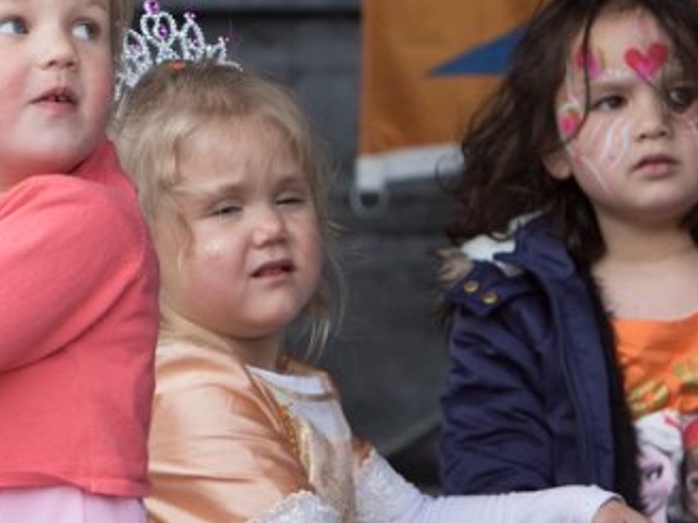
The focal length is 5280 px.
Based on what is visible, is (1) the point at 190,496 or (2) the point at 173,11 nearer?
(1) the point at 190,496

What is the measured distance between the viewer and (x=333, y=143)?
10148 mm

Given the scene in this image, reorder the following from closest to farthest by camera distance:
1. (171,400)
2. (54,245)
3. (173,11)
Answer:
(54,245) < (171,400) < (173,11)

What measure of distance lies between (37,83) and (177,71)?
144 centimetres

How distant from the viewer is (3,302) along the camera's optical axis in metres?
5.37

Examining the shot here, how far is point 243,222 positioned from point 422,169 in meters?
3.29

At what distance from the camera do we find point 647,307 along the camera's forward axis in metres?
7.45

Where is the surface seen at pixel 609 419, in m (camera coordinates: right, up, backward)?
(0.36, -0.22, -7.21)

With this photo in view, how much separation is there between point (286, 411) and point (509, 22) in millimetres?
3351

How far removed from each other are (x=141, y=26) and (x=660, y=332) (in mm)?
840

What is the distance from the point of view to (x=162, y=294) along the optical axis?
681 cm

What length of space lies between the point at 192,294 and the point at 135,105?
35 cm

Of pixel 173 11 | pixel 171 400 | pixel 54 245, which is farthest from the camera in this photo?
pixel 173 11

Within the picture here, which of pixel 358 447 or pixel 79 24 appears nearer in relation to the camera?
pixel 79 24

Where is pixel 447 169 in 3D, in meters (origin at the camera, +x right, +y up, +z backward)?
(0.18, 0.17, -9.86)

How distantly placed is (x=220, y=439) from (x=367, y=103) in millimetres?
3697

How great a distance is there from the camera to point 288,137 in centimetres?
688

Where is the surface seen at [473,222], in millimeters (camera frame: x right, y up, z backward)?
(189, 60, -8000)

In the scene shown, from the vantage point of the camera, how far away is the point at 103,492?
5491mm

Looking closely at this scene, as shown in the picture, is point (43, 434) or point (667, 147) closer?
point (43, 434)

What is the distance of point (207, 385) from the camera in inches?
256

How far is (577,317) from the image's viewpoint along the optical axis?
7359mm

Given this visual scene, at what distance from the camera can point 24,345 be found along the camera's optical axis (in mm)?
5410
